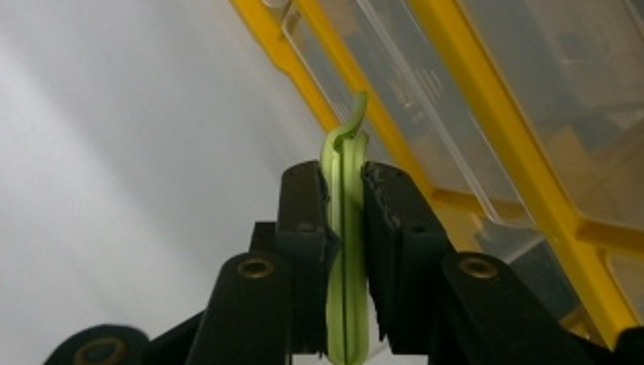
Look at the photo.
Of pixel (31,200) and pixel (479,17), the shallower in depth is pixel (479,17).
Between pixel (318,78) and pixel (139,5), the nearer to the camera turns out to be pixel (318,78).
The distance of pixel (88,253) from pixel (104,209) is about 34 millimetres.
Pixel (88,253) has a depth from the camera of 307 millimetres.
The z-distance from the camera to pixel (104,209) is 307 millimetres.
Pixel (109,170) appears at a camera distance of 306 millimetres.
